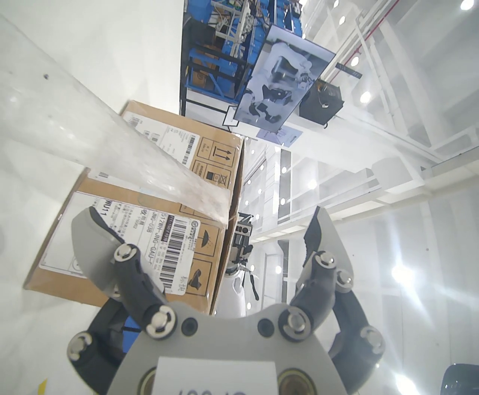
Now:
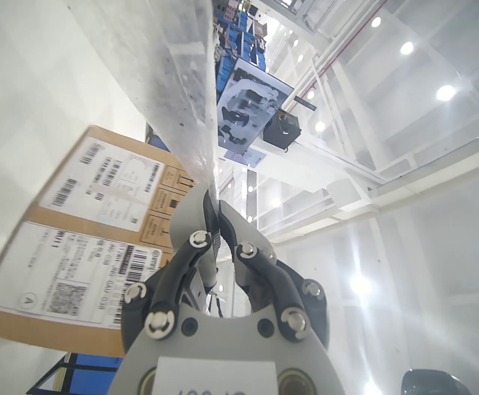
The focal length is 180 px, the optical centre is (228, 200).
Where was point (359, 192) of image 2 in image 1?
[411, 172]
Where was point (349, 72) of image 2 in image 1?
[400, 33]
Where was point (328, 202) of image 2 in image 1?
[372, 184]
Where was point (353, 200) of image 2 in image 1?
[402, 181]
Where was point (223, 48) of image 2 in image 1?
[255, 17]
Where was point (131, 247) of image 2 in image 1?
[172, 216]
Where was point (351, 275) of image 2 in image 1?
[394, 264]
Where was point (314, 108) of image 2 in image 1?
[359, 76]
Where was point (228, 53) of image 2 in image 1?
[260, 21]
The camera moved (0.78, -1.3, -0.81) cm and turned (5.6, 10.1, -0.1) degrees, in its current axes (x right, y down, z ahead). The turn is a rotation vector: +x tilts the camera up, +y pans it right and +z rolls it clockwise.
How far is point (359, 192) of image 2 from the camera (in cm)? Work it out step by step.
Same point in image 1: (411, 172)
Lens distortion: too large to triangulate
Depth ≈ 388.8 cm
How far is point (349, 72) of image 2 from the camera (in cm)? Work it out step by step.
Same point in image 1: (400, 33)
Lens distortion: too large to triangulate
Depth ≈ 430.5 cm
